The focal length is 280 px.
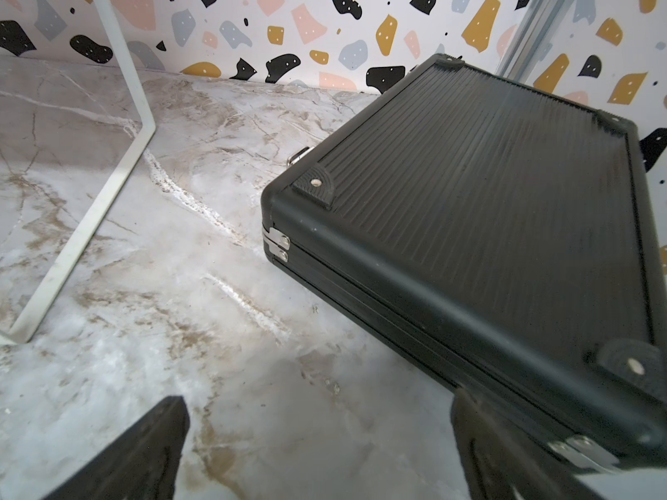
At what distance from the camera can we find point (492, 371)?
125mm

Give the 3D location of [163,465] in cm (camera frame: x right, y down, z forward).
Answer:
(-5.1, 6.1, 8.2)

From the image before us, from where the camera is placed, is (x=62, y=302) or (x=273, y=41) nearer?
(x=62, y=302)

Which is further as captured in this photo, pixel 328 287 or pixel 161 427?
pixel 328 287

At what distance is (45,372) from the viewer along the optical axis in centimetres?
13.6

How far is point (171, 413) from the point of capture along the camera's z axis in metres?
0.085

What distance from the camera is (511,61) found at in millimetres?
391

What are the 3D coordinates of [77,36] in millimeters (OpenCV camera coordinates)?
(-330, -256, 342)

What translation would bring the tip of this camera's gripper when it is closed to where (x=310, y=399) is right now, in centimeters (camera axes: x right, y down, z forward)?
(-0.8, 2.3, 5.3)

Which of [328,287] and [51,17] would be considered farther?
[51,17]

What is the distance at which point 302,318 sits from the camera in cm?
17.4

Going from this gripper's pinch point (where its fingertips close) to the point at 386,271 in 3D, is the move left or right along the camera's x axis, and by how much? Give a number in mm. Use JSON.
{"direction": "right", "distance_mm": 28}

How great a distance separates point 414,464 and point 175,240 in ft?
0.630

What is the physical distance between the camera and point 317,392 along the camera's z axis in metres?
0.151

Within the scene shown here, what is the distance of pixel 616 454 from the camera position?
0.371ft

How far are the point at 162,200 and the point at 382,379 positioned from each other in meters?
0.201

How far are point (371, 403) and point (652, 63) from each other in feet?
1.193

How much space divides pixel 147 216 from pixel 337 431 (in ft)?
0.619

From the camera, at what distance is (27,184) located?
0.665 ft

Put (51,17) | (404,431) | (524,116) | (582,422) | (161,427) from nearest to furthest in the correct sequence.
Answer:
1. (161,427)
2. (582,422)
3. (404,431)
4. (524,116)
5. (51,17)

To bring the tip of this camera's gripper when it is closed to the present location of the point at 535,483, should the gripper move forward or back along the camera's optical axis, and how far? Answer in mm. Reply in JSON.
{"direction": "back", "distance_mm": 31}

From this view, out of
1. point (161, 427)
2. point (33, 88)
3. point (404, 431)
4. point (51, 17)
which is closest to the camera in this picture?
point (161, 427)

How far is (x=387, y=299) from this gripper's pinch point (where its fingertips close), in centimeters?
5.9

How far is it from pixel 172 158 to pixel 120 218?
73mm

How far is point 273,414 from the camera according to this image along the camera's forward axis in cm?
14.1

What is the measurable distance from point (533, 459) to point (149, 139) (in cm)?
32.1

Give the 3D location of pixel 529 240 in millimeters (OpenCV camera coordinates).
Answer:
(103, -5, 153)
